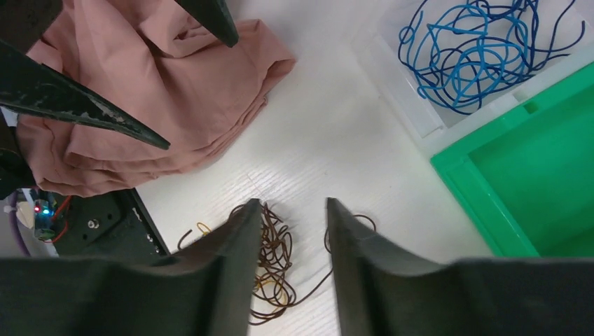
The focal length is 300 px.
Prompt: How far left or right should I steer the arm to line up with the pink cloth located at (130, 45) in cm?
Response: Left 16.5cm

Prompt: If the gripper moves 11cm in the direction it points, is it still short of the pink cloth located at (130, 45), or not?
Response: Yes

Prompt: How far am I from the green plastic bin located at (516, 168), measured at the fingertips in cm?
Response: About 21.3cm

